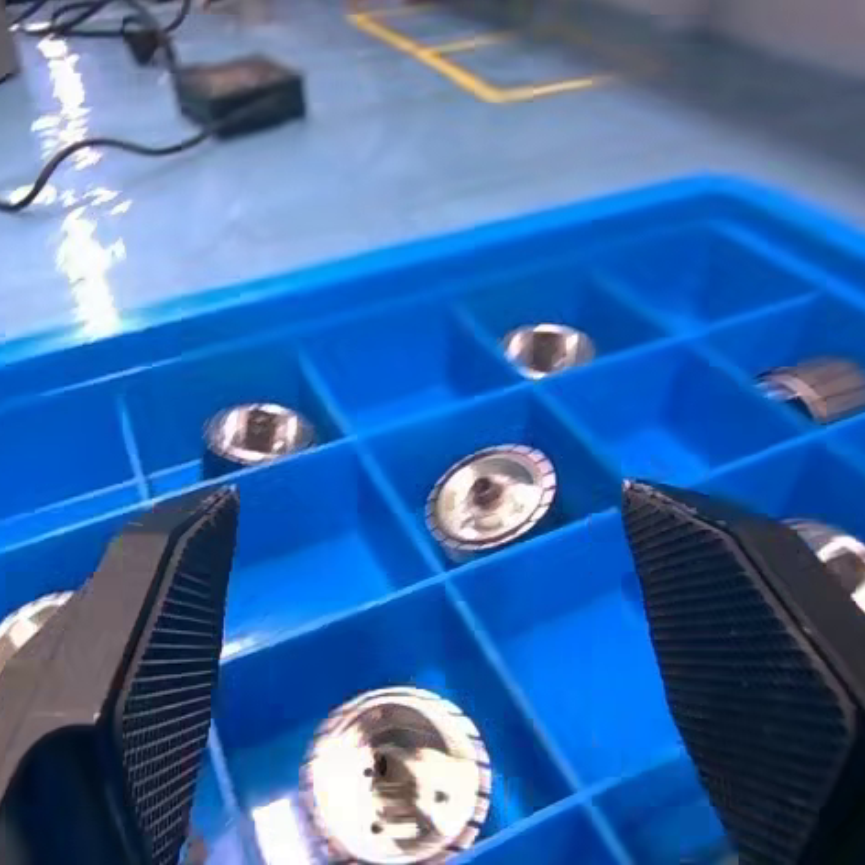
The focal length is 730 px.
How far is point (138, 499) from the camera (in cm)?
22.0
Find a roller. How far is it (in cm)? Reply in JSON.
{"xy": [394, 785], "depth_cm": 14.6}
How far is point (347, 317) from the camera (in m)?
0.222
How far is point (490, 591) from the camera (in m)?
0.174
